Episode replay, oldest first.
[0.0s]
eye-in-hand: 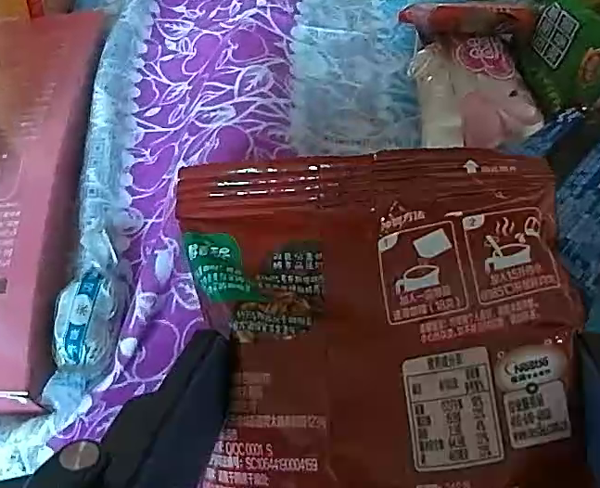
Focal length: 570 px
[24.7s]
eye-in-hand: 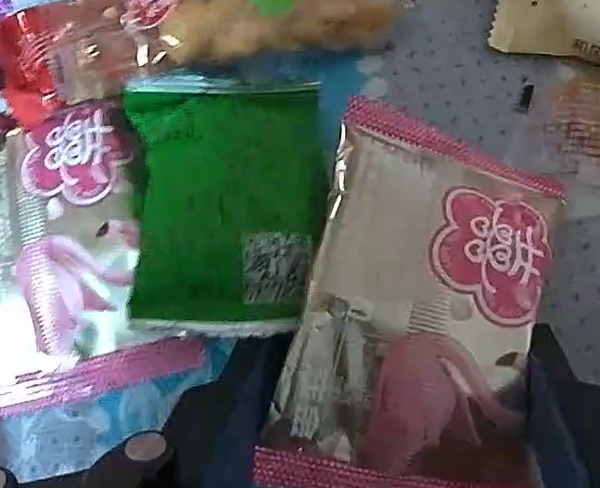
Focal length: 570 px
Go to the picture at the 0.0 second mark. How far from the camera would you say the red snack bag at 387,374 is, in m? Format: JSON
{"estimate_m": 0.105}
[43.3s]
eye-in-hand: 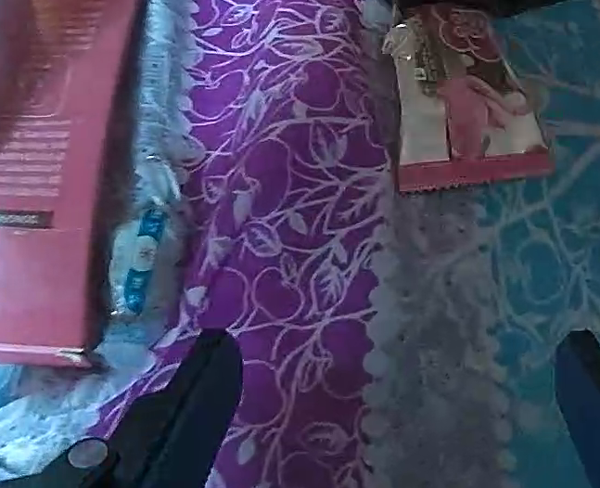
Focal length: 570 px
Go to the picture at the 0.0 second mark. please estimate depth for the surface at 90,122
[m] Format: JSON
{"estimate_m": 0.212}
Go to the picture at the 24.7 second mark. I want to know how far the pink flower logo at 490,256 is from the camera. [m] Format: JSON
{"estimate_m": 0.112}
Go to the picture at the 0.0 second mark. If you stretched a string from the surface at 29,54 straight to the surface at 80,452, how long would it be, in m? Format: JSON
{"estimate_m": 0.200}
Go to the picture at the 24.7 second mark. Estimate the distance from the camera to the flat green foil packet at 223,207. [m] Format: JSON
{"estimate_m": 0.118}
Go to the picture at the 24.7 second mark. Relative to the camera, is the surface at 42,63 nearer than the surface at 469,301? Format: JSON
{"estimate": false}
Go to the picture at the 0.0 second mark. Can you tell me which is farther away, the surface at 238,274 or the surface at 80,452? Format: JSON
{"estimate": "surface at 238,274"}
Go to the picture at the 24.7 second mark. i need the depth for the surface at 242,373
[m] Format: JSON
{"estimate_m": 0.104}
